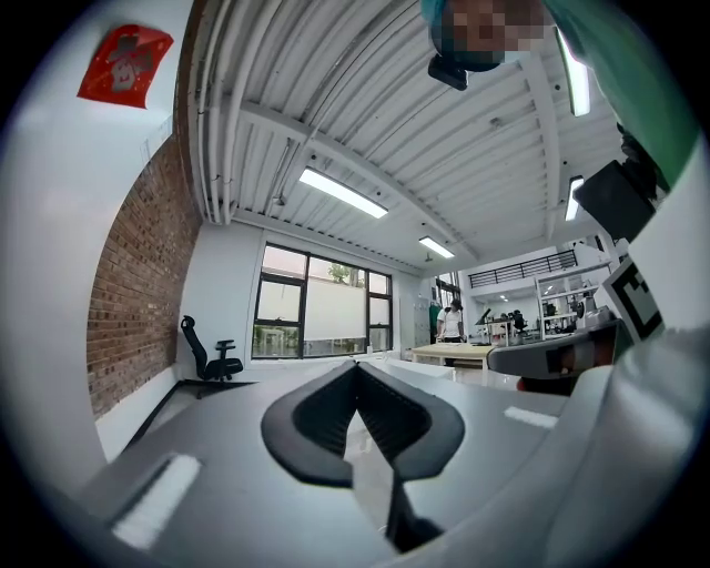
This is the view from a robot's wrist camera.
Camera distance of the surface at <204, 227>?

The camera is 2106 mm from the surface at <204, 227>.

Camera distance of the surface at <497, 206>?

The camera is 2126 mm from the surface at <497, 206>.

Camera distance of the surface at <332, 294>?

The camera is 3680 mm from the surface at <332, 294>.

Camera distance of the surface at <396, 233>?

The camera is 3253 mm from the surface at <396, 233>.

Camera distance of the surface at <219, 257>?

The camera is 2210 mm from the surface at <219, 257>.

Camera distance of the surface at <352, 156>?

The camera is 1519 mm from the surface at <352, 156>.

